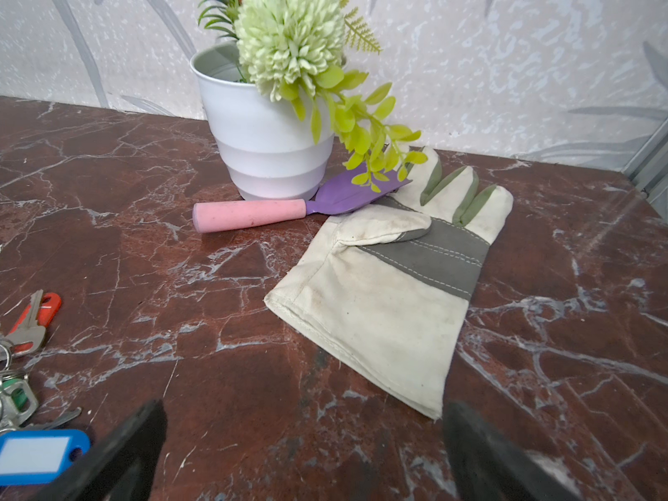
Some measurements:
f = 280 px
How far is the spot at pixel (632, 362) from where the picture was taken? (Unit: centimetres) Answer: approx. 21 cm
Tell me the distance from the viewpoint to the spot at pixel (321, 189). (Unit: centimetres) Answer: approx. 27 cm
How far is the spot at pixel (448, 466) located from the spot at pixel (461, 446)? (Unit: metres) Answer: approx. 0.09 m
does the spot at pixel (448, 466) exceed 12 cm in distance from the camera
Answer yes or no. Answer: yes
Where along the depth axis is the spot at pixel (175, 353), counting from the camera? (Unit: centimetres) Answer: approx. 18 cm
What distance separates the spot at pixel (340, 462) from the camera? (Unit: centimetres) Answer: approx. 15 cm
